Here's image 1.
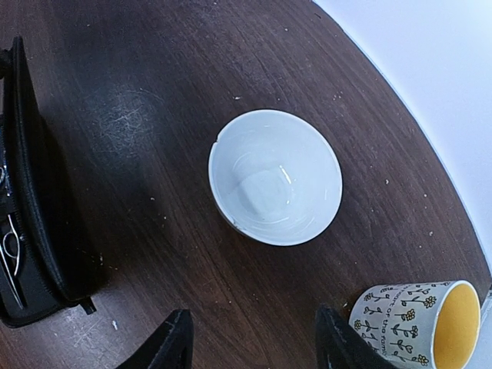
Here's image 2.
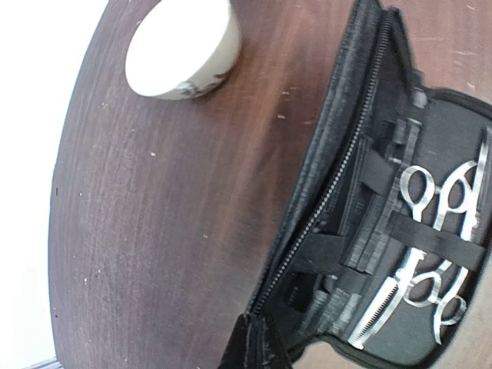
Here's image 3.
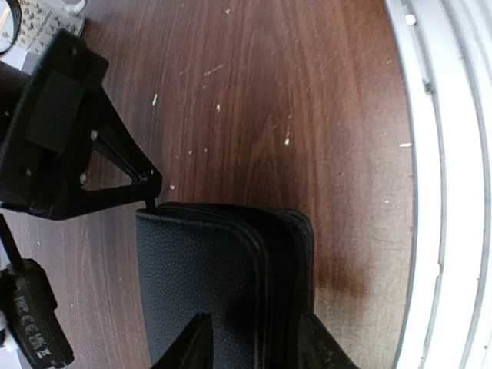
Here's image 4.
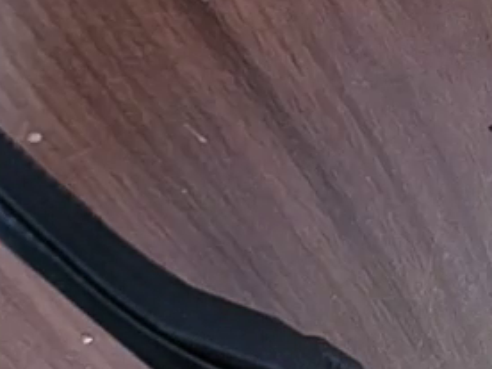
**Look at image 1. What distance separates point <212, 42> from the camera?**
318 millimeters from the camera.

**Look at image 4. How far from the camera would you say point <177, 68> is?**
It's roughly 148 millimeters from the lens.

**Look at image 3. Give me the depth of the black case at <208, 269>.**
114 millimeters.

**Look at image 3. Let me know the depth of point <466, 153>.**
109 millimeters from the camera.

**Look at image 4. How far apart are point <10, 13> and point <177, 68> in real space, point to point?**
Best guess: 43 millimeters.

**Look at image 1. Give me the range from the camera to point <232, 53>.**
321 millimeters, roughly.

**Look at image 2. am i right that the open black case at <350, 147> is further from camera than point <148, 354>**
no

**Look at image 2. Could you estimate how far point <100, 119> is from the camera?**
Around 331 millimeters.

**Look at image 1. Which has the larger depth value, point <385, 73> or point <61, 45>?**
That would be point <385, 73>.

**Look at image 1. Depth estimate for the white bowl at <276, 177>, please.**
Somewhere near 265 millimeters.

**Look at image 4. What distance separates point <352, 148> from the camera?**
Around 174 millimeters.

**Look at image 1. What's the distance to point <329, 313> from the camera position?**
Somewhere near 84 millimeters.

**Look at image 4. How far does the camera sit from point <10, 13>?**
Around 128 millimeters.

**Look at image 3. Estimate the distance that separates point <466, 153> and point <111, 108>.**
I'd say 190 millimeters.

